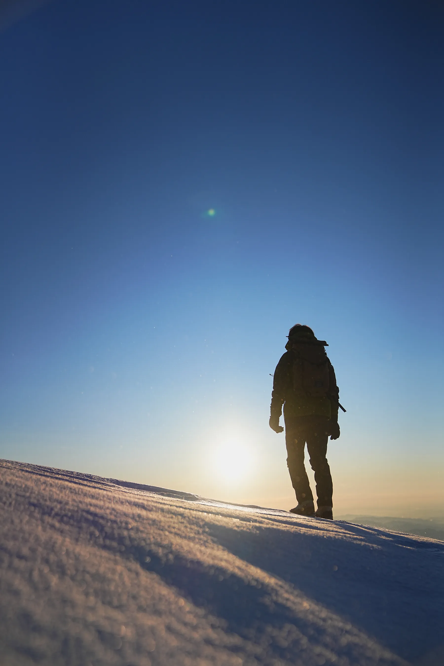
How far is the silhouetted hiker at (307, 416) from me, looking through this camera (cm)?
Close to 416.9 centimetres.
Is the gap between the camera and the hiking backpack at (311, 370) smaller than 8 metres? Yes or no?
Yes.
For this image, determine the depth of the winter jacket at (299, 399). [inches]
About 165.9 inches from the camera.
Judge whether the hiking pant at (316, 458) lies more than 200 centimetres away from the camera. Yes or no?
Yes.
